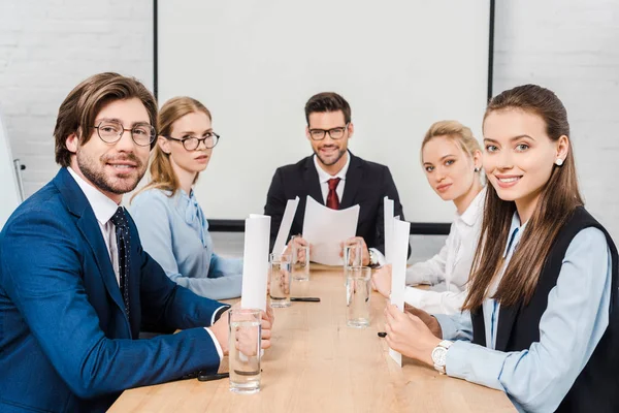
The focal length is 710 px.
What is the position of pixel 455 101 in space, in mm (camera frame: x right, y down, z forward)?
(809, -580, 3951)

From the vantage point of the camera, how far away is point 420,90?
3.96m

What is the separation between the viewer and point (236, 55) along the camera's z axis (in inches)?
157

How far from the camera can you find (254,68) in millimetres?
3984

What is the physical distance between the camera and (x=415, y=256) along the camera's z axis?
160 inches

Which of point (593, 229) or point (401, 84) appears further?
point (401, 84)

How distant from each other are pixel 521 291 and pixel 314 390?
1.68ft

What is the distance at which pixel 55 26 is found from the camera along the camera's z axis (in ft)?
13.1

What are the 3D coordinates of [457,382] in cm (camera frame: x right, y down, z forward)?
(30, 36, 145)

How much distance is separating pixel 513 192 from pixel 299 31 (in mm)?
2564

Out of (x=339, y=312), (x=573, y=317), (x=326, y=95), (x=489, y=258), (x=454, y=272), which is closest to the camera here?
(x=573, y=317)

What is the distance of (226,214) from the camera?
4.07 m

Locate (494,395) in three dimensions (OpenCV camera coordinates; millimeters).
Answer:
(358, 366, 1379)

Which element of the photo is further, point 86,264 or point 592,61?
point 592,61

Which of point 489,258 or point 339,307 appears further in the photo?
point 339,307

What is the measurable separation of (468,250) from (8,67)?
285 cm

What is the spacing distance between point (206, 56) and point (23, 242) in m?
2.72

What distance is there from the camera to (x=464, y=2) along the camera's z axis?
391cm

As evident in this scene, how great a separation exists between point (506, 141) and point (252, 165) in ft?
8.21

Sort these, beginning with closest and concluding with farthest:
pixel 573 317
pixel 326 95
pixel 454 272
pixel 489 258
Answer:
pixel 573 317
pixel 489 258
pixel 454 272
pixel 326 95

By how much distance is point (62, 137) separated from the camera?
66.3 inches

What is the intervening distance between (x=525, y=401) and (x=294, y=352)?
0.53m

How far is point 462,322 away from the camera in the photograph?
1.93m
